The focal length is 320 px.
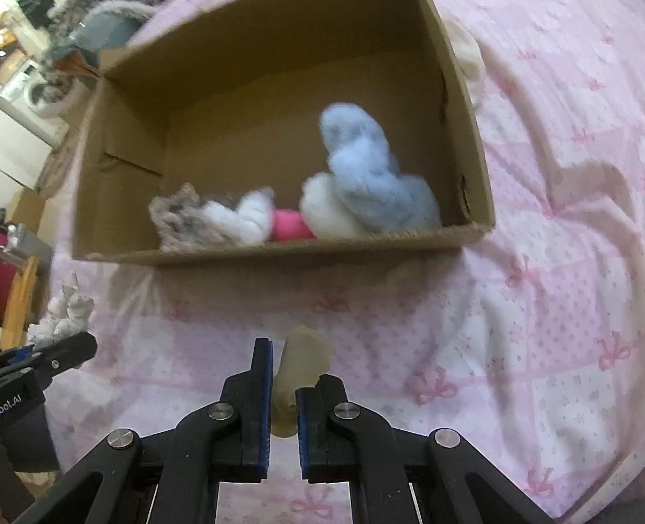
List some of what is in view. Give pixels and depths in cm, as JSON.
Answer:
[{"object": "cream cloth", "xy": [468, 57], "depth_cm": 24.3}, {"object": "scrunchie", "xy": [64, 316], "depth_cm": 16.5}, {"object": "box", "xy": [465, 125], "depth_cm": 13.5}]

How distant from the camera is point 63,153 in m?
1.863

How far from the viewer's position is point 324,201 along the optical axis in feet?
0.579

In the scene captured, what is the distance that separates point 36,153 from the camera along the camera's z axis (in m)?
1.773

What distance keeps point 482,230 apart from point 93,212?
0.278 m

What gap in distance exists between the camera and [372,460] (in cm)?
6.1

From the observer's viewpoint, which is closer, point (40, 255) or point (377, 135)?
point (377, 135)

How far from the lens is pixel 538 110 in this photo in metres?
0.224

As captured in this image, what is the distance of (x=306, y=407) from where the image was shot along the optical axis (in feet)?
0.276

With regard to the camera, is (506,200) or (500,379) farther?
(506,200)

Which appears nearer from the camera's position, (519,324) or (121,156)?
(519,324)

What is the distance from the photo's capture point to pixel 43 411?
240mm

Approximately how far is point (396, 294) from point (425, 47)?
18.5cm

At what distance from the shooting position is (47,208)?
5.112 feet

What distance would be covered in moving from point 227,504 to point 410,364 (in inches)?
5.61

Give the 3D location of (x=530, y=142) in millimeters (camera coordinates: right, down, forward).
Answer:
(186, -103, 227)

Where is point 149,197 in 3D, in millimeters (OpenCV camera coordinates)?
(-172, -66, 285)

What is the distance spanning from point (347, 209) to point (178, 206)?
164mm
